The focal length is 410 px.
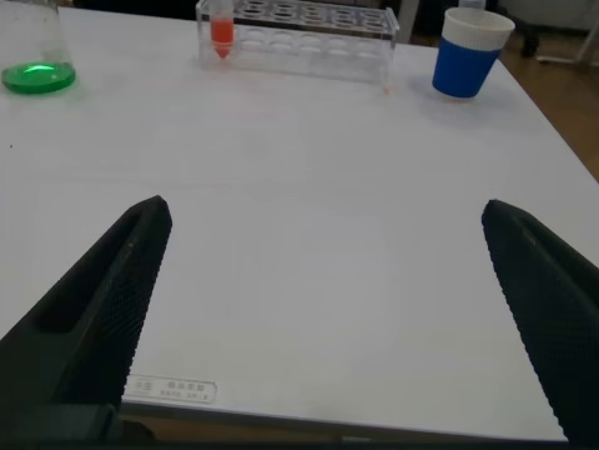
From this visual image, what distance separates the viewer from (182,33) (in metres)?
0.59

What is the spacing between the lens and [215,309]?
0.854 feet

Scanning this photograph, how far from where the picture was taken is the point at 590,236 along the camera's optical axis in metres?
0.35

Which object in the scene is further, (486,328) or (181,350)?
(486,328)

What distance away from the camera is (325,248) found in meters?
0.31

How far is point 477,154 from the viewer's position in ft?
1.40

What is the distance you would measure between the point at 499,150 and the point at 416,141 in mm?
91

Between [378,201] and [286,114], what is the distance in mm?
163

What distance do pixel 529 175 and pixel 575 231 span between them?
0.260 feet

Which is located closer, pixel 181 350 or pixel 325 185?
pixel 181 350

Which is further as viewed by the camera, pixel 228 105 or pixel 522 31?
pixel 522 31

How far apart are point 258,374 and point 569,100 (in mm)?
2720

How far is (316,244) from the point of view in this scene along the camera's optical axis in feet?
1.02

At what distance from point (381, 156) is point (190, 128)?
0.20 m

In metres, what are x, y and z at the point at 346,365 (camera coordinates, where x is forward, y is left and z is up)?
(0.242, -0.028, -0.084)

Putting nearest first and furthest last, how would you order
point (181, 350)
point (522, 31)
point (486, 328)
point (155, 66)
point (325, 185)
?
point (181, 350), point (486, 328), point (325, 185), point (155, 66), point (522, 31)

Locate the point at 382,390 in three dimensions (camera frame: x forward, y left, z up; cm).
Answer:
(23.2, -4.8, -9.5)

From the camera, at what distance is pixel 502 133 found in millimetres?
462

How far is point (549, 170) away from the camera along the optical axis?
41.6 centimetres

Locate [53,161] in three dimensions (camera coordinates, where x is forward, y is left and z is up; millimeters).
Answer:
(352, 217, 55)

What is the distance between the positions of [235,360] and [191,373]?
25 mm

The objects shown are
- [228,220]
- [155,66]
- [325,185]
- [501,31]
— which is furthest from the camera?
[155,66]

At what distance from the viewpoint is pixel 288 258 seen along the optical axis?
0.30m
